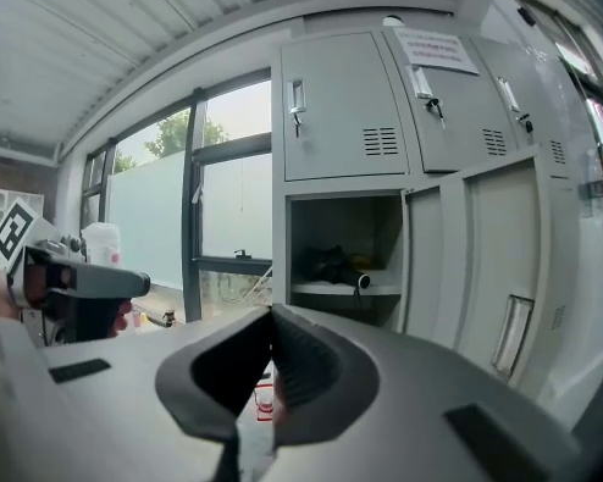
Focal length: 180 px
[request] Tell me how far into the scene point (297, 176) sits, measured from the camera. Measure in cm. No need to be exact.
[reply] about 38 cm
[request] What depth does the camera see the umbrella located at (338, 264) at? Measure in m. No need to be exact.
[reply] about 0.45 m
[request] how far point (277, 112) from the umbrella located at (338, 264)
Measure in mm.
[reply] about 396 mm
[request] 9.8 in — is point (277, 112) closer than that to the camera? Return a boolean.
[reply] false
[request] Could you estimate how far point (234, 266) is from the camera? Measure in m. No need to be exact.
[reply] about 1.19 m
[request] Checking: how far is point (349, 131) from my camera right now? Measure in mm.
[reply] about 352 mm
